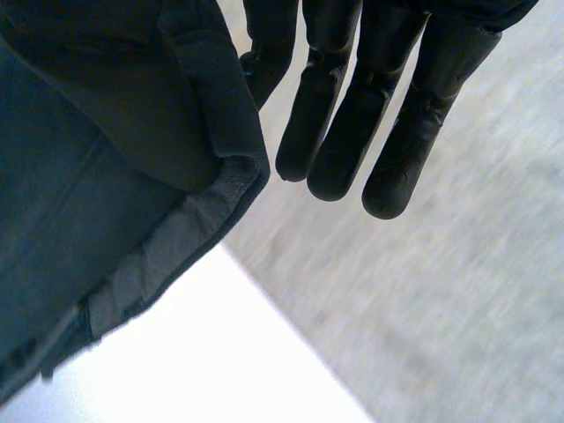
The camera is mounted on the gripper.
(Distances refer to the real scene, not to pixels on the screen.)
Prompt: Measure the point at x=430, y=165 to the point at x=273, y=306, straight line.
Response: I get 44.7 cm.

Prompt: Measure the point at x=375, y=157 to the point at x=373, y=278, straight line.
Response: I get 24.4 cm.

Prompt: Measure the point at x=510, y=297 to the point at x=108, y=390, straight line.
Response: I get 65.7 cm.

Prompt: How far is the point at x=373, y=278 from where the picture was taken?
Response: 69.8 cm, roughly.

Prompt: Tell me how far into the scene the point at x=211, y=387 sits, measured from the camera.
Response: Around 56.6 cm.

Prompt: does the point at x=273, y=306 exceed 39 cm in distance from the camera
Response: Yes.

